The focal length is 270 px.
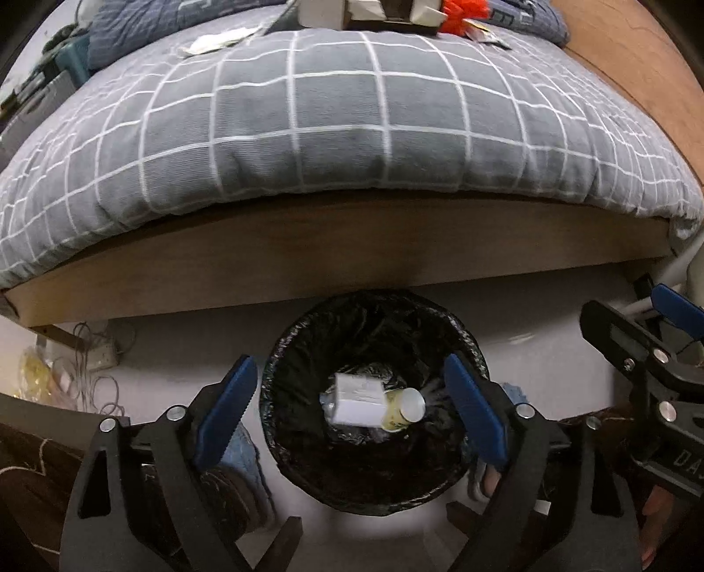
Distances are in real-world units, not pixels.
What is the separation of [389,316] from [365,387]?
7.13 inches

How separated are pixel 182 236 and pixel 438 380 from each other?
38.5 cm

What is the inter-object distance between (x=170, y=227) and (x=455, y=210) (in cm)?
24.0

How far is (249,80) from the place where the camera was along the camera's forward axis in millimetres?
115

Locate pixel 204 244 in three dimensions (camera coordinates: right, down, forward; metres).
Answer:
(-0.126, -0.038, 0.210)

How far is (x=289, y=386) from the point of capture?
34.6 cm

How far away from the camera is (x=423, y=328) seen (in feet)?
1.160

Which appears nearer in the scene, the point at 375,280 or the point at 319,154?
the point at 319,154

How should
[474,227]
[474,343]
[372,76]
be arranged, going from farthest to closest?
[474,343] > [474,227] > [372,76]

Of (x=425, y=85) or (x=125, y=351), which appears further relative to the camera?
(x=125, y=351)

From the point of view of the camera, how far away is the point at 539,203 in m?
0.204

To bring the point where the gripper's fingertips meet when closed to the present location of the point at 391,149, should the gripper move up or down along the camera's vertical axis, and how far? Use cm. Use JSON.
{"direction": "up", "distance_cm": 11.2}

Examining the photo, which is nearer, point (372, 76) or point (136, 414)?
point (372, 76)

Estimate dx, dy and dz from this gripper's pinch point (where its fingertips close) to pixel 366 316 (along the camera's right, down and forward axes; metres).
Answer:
(0.023, 0.001, 0.230)

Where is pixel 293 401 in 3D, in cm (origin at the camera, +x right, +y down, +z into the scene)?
(-7.9, 16.0, 35.6)

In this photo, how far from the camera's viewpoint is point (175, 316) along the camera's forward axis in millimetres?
597

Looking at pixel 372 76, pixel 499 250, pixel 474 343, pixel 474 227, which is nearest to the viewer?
pixel 372 76

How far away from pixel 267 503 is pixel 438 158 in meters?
0.608

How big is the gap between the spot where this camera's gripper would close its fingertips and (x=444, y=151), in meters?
0.127

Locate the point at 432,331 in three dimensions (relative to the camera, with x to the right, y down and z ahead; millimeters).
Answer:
(111, 58, 349)

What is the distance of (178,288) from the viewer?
0.900 feet

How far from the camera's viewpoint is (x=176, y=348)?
563 mm

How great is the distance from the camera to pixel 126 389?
50.7 cm

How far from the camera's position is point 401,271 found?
1.009 ft

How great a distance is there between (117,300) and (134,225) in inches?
8.93

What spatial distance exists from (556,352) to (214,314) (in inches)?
35.10

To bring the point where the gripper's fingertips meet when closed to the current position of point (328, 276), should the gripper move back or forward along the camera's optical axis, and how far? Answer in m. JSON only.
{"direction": "forward", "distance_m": 0.169}
